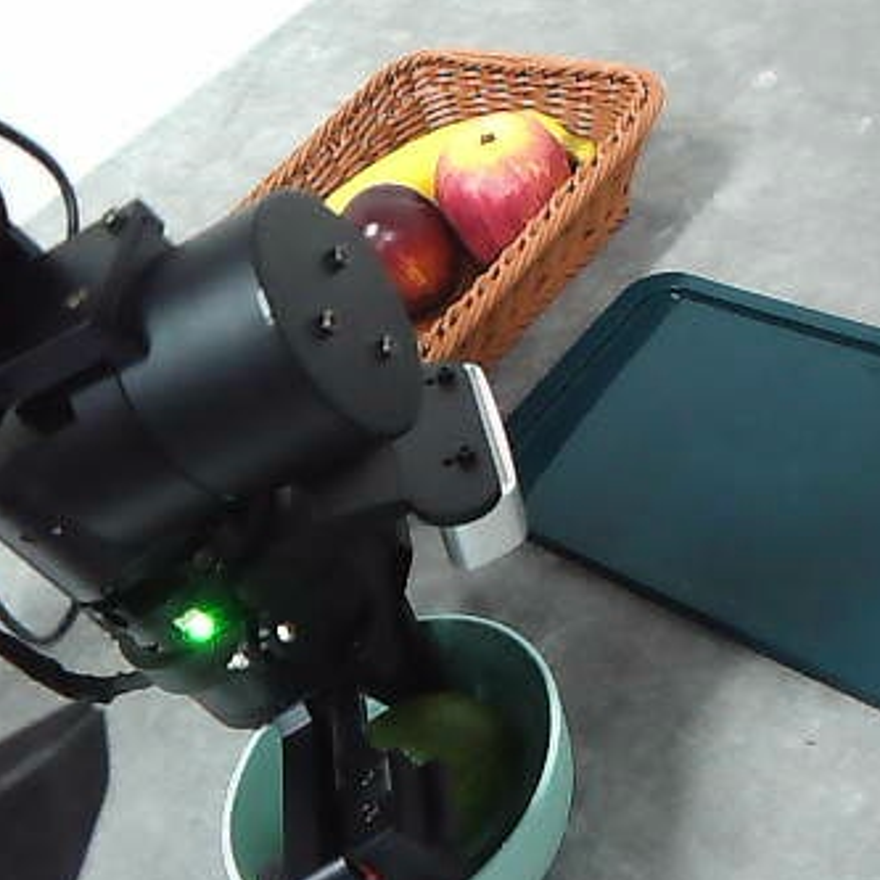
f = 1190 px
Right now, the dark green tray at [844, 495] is 37.5cm from the gripper tips.
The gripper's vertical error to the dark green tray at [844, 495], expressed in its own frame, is 11.9cm down.
